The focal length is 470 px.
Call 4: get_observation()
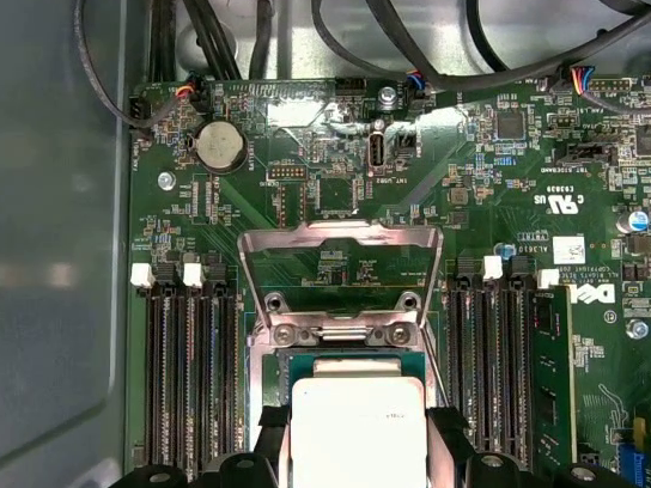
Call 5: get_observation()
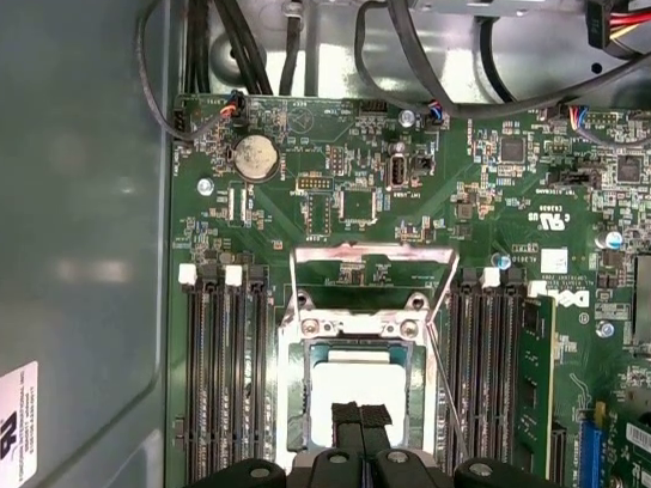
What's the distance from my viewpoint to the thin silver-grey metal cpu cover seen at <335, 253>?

224 mm

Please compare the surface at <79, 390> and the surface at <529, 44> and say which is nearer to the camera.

The surface at <79, 390>

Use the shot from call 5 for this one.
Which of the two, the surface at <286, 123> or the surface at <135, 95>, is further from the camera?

The surface at <286, 123>

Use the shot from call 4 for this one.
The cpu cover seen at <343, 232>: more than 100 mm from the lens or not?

Yes

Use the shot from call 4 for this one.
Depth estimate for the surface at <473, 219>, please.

197 mm

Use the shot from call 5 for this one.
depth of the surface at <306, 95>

239 mm

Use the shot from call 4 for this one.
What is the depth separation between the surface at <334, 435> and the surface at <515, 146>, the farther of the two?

53 mm

